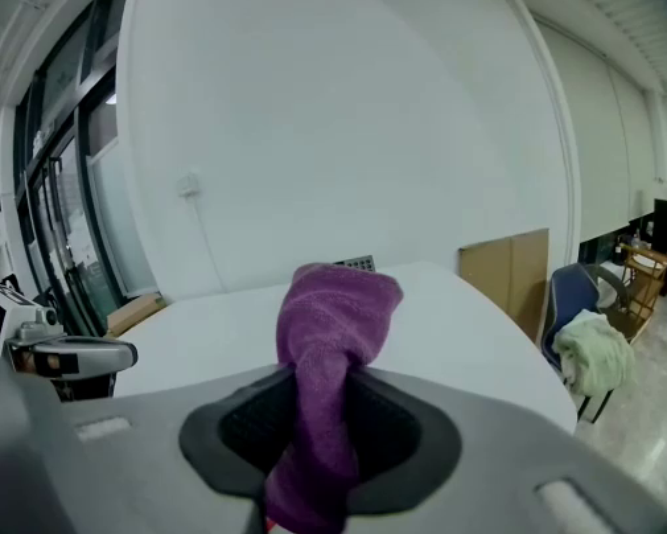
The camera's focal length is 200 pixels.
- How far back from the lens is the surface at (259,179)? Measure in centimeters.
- 72.7 cm
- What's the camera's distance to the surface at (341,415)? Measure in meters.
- 0.089 m
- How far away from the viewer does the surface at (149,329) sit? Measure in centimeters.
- 56.5 cm
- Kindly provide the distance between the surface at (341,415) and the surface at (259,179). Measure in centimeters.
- 82.4 cm
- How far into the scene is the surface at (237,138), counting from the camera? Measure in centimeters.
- 67.5 cm
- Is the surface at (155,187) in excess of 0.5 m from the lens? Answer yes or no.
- yes
